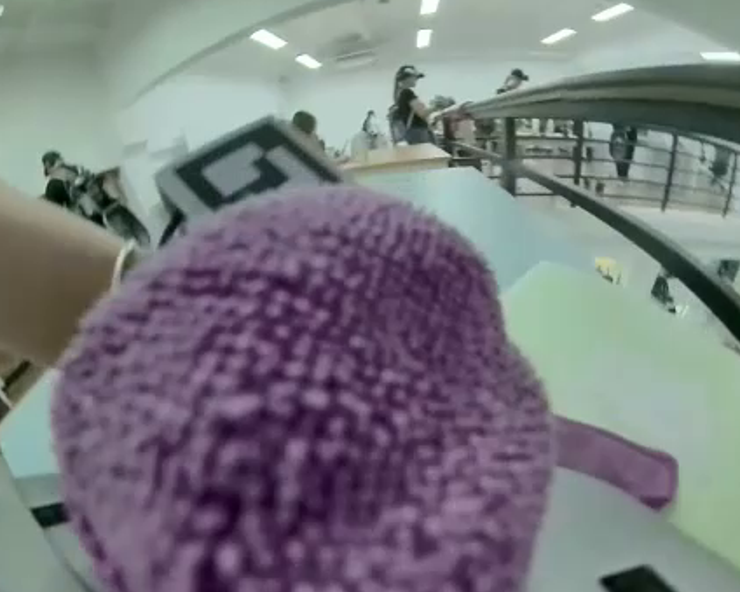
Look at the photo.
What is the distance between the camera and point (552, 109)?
about 47.0 centimeters
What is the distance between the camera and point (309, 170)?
about 10.8 centimeters
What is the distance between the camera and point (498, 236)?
about 42.9 centimeters
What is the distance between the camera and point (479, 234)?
about 44.6 centimeters
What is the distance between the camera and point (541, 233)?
about 42.0 centimeters
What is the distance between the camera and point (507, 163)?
about 82.6 centimeters
